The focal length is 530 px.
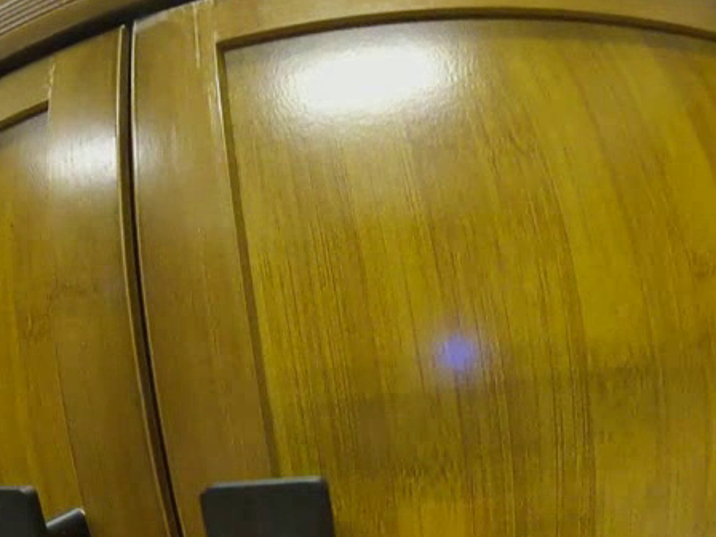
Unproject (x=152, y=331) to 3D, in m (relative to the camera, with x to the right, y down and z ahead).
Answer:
(-0.062, 0.020, 0.147)

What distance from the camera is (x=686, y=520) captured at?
0.418 feet

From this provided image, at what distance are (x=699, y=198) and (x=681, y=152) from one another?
19 millimetres

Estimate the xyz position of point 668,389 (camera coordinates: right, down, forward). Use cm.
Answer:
(9.9, 3.5, 13.6)

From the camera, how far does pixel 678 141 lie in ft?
0.489

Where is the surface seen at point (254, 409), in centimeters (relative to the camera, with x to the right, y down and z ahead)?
(-3.0, 4.6, 14.1)

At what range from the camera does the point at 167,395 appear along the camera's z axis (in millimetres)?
143

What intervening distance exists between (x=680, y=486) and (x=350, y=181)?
0.151m

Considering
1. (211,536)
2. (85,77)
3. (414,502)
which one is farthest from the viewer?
(85,77)

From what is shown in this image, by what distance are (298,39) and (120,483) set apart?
18.0 cm

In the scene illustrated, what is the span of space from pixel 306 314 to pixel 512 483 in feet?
0.274

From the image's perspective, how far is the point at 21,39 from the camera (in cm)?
18.0

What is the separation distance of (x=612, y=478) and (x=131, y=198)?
18.3 centimetres

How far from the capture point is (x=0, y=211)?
0.538ft

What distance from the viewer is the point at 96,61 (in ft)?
0.554

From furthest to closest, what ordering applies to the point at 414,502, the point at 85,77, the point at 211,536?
the point at 85,77 → the point at 414,502 → the point at 211,536

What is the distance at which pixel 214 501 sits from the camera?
108 millimetres

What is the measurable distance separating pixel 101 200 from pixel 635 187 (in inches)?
6.75

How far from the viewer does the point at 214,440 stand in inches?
5.50

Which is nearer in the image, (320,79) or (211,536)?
(211,536)

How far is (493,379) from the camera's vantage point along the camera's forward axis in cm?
14.0

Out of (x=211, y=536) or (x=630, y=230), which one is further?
(x=630, y=230)

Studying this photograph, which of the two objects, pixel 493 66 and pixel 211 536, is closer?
pixel 211 536
